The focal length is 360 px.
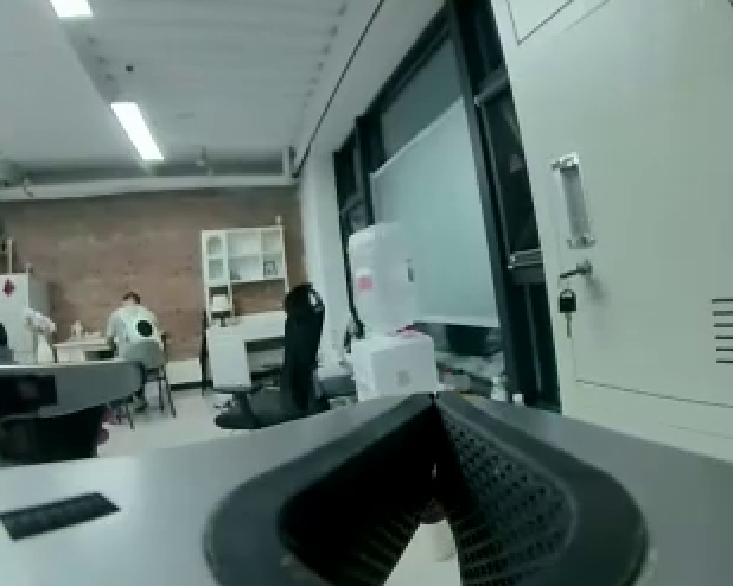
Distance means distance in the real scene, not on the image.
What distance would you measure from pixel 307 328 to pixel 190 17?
2111 millimetres

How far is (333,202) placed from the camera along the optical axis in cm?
389.1

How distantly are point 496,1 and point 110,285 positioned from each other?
16.420 feet

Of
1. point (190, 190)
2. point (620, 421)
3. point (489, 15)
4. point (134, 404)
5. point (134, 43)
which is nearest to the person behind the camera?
point (620, 421)

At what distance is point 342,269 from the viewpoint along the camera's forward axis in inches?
154.81

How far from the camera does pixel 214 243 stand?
4350 millimetres

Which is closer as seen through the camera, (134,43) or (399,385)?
(399,385)

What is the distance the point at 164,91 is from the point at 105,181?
74.61 inches

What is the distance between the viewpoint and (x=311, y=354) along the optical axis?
2.094 meters

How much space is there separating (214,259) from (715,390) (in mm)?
4678

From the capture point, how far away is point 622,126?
0.269 meters

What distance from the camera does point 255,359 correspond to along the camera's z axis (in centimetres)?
436.6

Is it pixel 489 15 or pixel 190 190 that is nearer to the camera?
pixel 489 15

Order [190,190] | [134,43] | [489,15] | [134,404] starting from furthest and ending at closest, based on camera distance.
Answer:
[190,190] → [134,404] → [134,43] → [489,15]

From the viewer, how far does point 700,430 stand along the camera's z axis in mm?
250

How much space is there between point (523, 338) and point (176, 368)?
4.204 m

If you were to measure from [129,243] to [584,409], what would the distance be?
4.976 meters

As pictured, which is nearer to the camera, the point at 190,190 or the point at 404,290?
the point at 404,290

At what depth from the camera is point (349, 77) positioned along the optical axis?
2386 millimetres

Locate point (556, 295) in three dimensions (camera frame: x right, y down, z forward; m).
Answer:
(0.234, 0.010, 0.409)

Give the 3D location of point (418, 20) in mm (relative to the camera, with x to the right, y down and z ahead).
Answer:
(257, -1612, 1729)

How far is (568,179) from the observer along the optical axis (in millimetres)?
353

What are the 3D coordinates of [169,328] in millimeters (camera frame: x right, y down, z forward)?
(-2416, 491, 4352)
